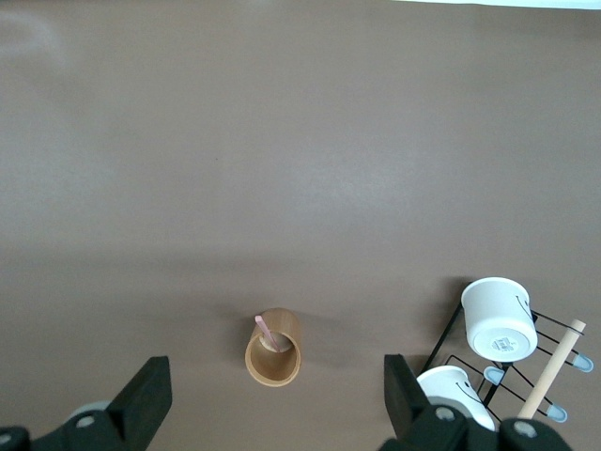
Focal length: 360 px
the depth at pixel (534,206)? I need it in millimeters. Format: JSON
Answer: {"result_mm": 628}
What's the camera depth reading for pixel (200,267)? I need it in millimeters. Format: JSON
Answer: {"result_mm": 626}
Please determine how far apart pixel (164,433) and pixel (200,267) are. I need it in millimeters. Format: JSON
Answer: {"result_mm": 306}
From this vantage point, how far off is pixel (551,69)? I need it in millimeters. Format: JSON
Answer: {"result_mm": 615}
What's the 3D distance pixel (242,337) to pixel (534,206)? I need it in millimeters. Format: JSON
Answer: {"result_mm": 559}
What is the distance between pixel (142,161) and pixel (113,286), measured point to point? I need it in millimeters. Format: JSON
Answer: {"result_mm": 221}
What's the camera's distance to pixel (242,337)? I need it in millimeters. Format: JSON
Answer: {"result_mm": 634}
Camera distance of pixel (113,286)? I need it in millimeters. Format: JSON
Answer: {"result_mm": 625}
